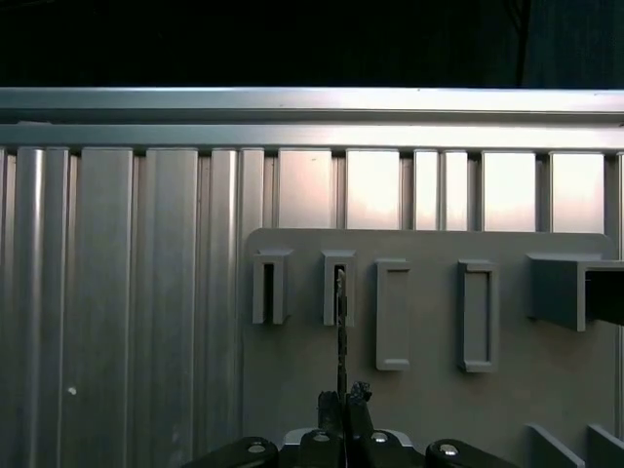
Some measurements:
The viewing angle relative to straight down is 1 degree.
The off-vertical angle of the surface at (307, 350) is 89 degrees.
